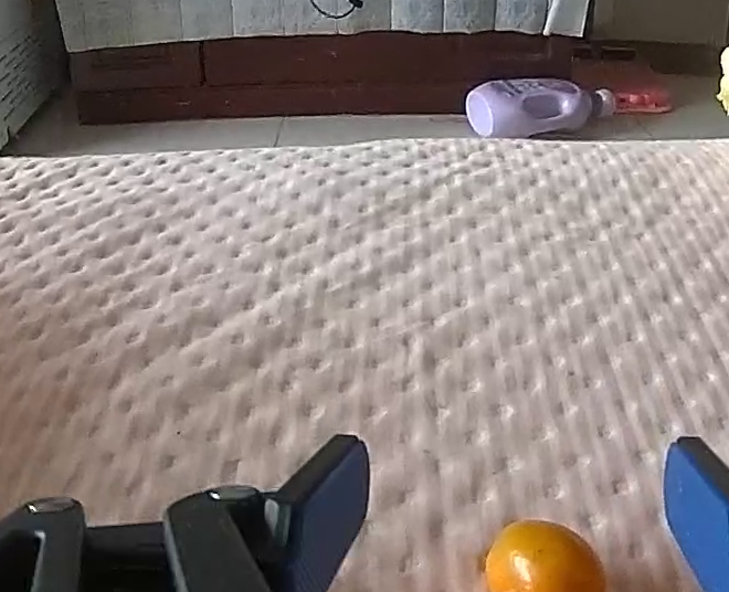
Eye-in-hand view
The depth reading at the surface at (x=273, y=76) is 1788 millimeters.
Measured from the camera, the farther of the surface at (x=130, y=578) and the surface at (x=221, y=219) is the surface at (x=221, y=219).
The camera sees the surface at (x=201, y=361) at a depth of 360 millimeters.
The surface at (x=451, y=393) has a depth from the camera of 336 millimeters.
